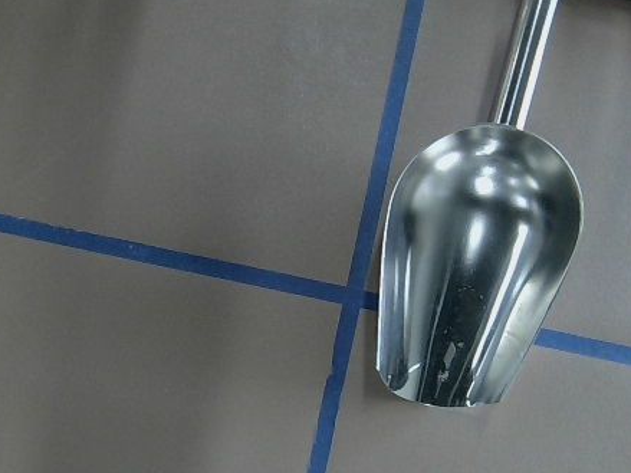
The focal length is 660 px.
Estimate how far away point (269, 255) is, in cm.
36.9
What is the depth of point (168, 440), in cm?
36.2
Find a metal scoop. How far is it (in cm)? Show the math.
Location: (483, 222)
Opposite edges: (413, 160), (582, 217)
Apparent span = √((582 − 413)² + (217 − 160)²) = 178 px
Real span ≈ 8.8 cm
Depth = focal length × real span ÷ apparent span = 660 × 8.8 ÷ 178 = 32.6 cm
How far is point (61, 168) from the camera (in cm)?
36.8
